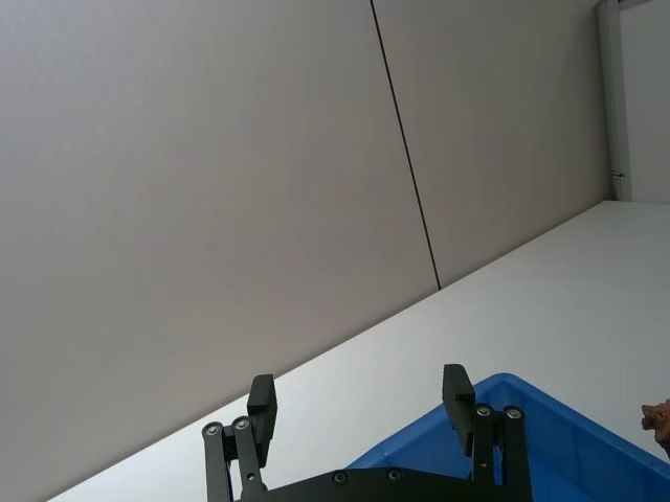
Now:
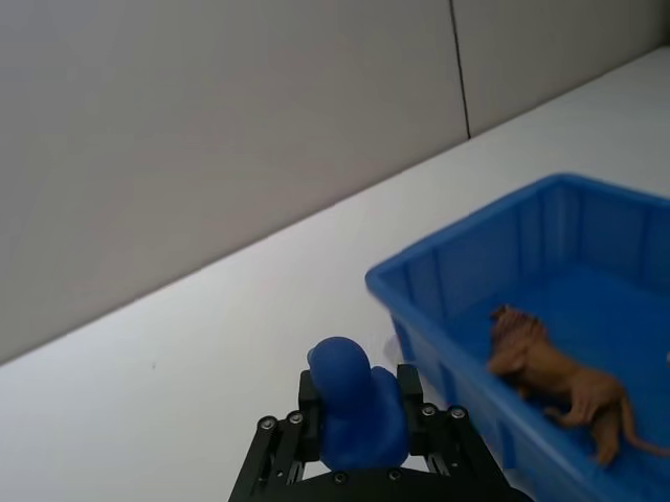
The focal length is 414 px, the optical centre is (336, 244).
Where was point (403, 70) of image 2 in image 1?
[373, 237]
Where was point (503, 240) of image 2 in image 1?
[454, 441]
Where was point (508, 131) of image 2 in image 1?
[473, 283]
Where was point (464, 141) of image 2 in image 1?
[434, 292]
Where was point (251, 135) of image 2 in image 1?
[233, 303]
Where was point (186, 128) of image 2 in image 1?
[173, 302]
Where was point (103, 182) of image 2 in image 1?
[90, 356]
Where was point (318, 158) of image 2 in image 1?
[296, 318]
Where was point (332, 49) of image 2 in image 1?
[308, 225]
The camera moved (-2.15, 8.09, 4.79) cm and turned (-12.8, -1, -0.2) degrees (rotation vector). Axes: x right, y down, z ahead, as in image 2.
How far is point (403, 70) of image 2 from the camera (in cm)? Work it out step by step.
In image 1: (373, 237)
Lens distortion: small
Without the rotation = (373, 237) rotated by (12.8, 1, 0.2) degrees = (382, 143)
Disparity in y = 143 − 70 = 73 px
Pixels from centre = 143 − 244 = -101 px
Depth = (focal length × move down − pixels from centre × move ahead) ÷ disparity = (414 × 8.09 − (-101) × 4.79) ÷ 73 = (3349.26 − (-483.79)) ÷ 73 = 3833.05 ÷ 73 = 52.5 cm
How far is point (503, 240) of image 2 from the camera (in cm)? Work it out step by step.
In image 1: (454, 441)
Lens distortion: small
Without the rotation = (454, 441) rotated by (12.8, 1, 0.2) degrees = (452, 338)
Disparity in y = 338 − 240 = 98 px
Pixels from centre = 338 − 244 = 94 px
Depth = (focal length × move down − pixels from centre × move ahead) ÷ disparity = (414 × 8.09 − 94 × 4.79) ÷ 98 = (3349.26 − 450.26) ÷ 98 = 2899 ÷ 98 = 29.6 cm
